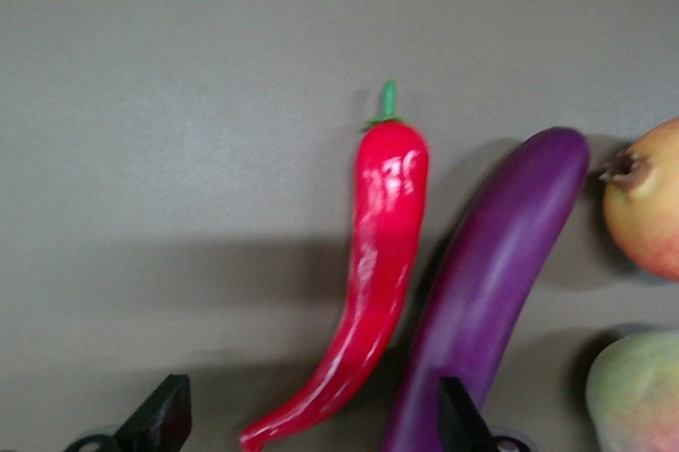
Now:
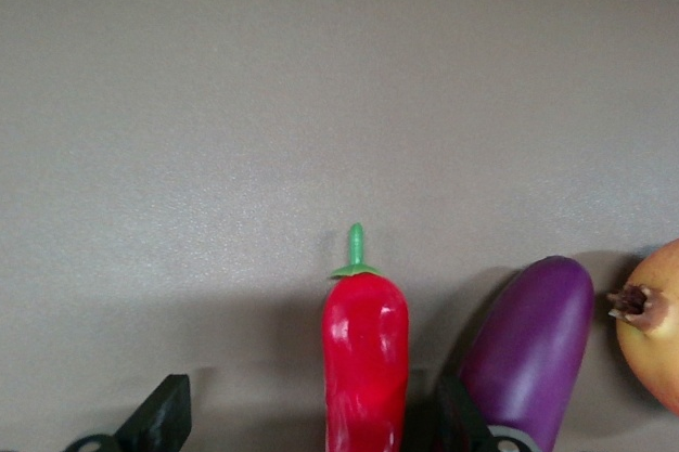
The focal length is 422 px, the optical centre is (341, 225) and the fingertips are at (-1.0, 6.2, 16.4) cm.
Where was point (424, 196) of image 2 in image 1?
[450, 67]
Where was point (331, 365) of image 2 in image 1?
[361, 196]
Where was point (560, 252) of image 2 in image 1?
[565, 126]
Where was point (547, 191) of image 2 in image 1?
[561, 74]
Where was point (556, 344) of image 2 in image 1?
[550, 200]
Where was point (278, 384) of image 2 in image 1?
[310, 222]
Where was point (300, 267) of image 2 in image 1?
[336, 118]
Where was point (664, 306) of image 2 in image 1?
[648, 169]
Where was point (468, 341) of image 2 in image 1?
[472, 198]
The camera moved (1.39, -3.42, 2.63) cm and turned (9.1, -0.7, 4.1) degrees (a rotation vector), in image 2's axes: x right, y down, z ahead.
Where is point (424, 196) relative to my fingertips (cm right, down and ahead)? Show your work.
In image 1: (450, 67)
Lens distortion: small
Corrected for the turn = (450, 67) rotated by (-9.1, 0.7, -4.1) degrees = (442, 132)
Shift in y = 132 - 196 = -64 px
Pixels from centre = 132 - 225 = -93 px
Depth = (focal length * move down - pixels from centre * move ahead) / shift = (422 * (-3.42) - (-93) * 2.63) / (-64) = (-1443.24 - (-244.59)) / (-64) = -1198.65 / (-64) = 18.7 cm
Right of the camera = (x - centre x) * depth / focal length = (424 - 341) * 18.7 / 422 = 3.7 cm
Down from the camera = (y - centre y) * depth / focal length = (196 - 225) * 18.7 / 422 = -1.3 cm
Offset = (right, down, depth) - fingertips = (3.7, -1.3, 18.7) - (-1.0, 6.2, 16.4) = (4.7, -7.5, 2.3) cm
Between the fingers? no
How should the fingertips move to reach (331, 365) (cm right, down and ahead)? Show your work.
In image 1: (361, 196)
Lens distortion: small
Corrected for the turn = (361, 196) rotated by (-9.1, 0.7, -4.1) degrees = (366, 262)
Shift in y = 262 - 365 = -103 px
Pixels from centre = 262 - 225 = 37 px
Depth = (focal length * move down - pixels from centre * move ahead) / shift = (422 * (-3.42) - 37 * 2.63) / (-103) = (-1443.24 - 97.31) / (-103) = -1540.55 / (-103) = 15.0 cm
Right of the camera = (x - centre x) * depth / focal length = (331 - 341) * 15.0 / 422 = -0.4 cm
Down from the camera = (y - centre y) * depth / focal length = (365 - 225) * 15.0 / 422 = 5.0 cm
Offset = (right, down, depth) - fingertips = (-0.4, 5.0, 15.0) - (-1.0, 6.2, 16.4) = (0.6, -1.2, -1.4) cm
Between the fingers? maybe
